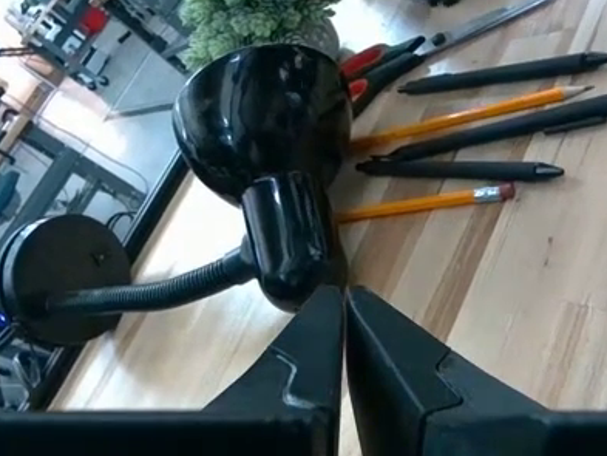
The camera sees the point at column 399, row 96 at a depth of 0.381 metres.
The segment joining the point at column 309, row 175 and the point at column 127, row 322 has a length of 0.291 metres.
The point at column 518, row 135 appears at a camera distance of 0.281 metres.
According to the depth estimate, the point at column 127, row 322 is 0.494 metres from the camera.
